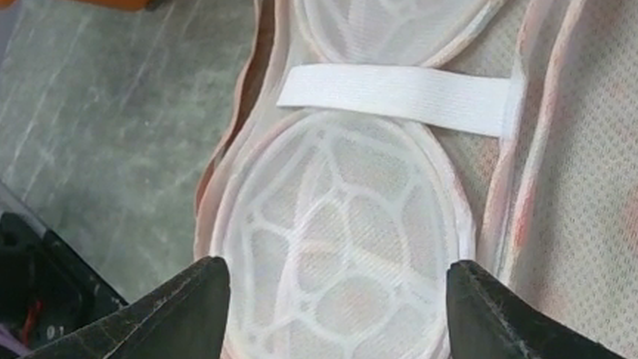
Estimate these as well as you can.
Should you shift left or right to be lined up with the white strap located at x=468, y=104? right
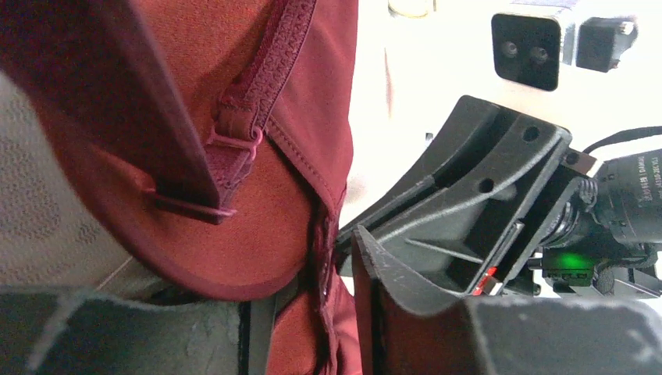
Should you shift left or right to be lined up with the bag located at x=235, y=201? left
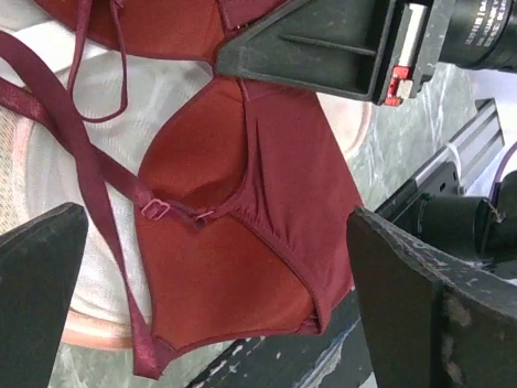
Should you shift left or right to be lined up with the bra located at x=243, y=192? right
